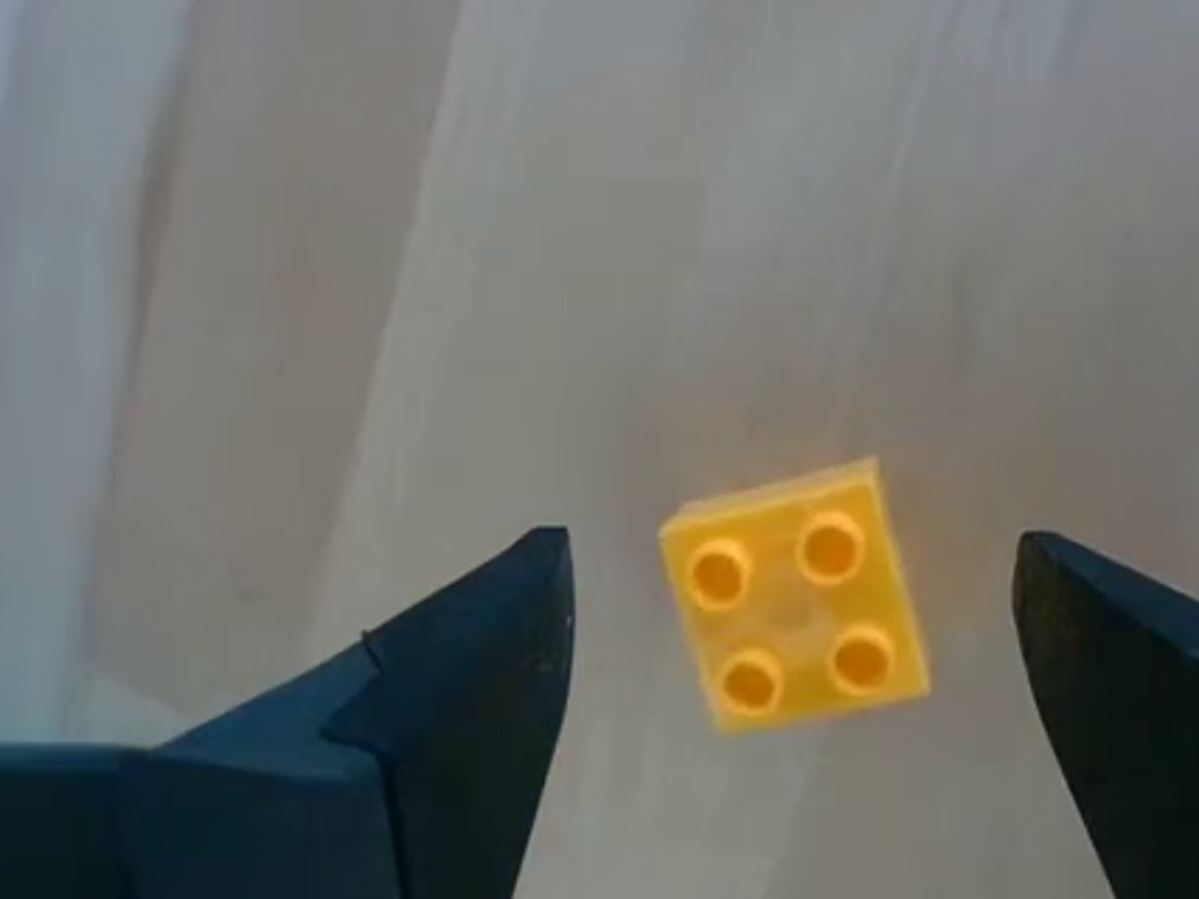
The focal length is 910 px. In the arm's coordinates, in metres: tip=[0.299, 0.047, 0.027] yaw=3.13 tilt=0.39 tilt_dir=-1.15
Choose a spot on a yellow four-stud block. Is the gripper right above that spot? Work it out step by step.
Yellow four-stud block: pixel (793, 594)
Spot straight below the gripper: (801, 567)
Gap right in the picture ≈ -0.002 m
Gap up in the picture ≈ -0.004 m
Picture right, in the arm's axes = (cos(yaw), sin(yaw)) = (cos(3.13), sin(3.13)) = (-1.000, 0.012)
Picture up, in the arm's axes = (-sin(yaw), cos(yaw)) = (-0.012, -1.000)
Move = gap right · picture right + gap up · picture up = -0.002 · (-1.000, 0.012) + (-0.004) · (-0.012, -1.000) = (0.002, 0.004) m
New position = tip + move = (0.299, 0.047) + (0.002, 0.004) = (0.301, 0.051) m
Distance to move = √(0.002² + 0.004²) = 0.004 m
Lined up (within 0.02 m)? 0.004 < 0.02, so yes
